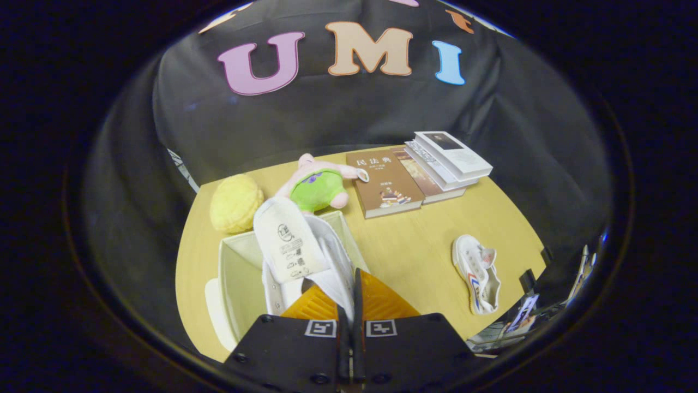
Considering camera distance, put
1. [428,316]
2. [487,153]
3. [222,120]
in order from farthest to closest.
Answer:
[487,153] > [222,120] > [428,316]

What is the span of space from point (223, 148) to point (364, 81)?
65.4 cm

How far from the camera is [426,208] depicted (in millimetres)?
476

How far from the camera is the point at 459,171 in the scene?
440mm

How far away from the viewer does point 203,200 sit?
50.4 centimetres

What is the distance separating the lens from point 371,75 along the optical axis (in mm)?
523

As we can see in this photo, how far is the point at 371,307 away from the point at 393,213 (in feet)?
1.28

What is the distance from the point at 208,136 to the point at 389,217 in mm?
771

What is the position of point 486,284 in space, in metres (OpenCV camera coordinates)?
(0.278, 0.193, 0.257)

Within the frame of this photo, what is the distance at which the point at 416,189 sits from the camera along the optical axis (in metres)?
0.48

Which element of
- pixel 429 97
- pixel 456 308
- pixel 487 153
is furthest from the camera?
pixel 487 153

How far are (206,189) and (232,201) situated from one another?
0.35 m

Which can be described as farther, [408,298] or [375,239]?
[375,239]

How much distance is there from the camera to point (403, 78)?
21.69 inches

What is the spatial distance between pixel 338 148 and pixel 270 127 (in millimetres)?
327

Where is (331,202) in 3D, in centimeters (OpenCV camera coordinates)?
(-4.9, -0.3, 40.1)

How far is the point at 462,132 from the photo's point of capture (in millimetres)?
813

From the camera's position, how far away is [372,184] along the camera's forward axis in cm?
49.4

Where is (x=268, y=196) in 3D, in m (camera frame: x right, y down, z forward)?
(-0.257, -0.026, 0.504)

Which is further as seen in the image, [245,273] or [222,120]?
[222,120]

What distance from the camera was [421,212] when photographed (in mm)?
466

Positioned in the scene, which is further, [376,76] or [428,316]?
[376,76]

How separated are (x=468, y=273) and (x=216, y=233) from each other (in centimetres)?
67.8
